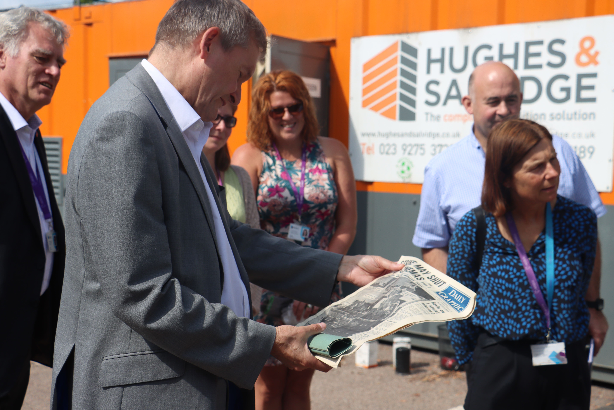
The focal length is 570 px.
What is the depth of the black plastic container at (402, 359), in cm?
478.1
